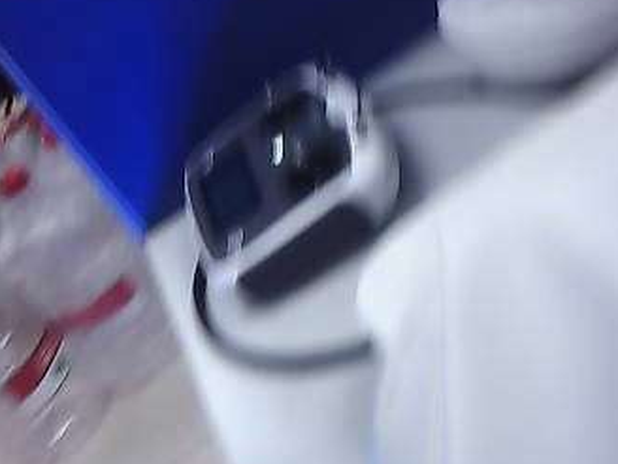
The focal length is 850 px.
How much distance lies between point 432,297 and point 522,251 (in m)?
0.050

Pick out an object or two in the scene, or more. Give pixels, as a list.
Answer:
- water bottles [12, 314]

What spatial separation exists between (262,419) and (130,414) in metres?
1.370

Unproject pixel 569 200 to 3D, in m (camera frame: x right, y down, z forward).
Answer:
(0.132, -0.016, 0.435)

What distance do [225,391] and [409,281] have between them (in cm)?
16.7

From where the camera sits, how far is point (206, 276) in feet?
2.131

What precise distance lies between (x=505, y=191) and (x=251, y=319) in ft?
0.699

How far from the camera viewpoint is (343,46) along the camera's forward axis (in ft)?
2.386

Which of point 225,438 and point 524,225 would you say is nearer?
point 524,225

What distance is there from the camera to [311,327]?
21.94 inches

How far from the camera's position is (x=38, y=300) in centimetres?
171.2

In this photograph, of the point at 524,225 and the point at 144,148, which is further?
the point at 144,148

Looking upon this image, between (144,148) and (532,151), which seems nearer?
(532,151)

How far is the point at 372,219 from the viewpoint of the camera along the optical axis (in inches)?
22.75

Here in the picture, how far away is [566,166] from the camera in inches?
17.89

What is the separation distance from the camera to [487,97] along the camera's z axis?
64.4 cm

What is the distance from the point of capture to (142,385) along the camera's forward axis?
187.2cm

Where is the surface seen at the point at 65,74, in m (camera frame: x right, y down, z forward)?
(-0.189, -0.122, 0.665)
